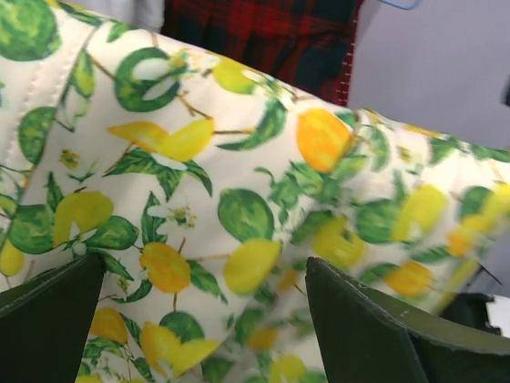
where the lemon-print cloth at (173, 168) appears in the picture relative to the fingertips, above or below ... above
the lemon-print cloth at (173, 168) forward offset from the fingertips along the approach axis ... 15 mm
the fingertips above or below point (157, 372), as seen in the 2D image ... above
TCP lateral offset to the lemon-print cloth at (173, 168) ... 10 mm to the left
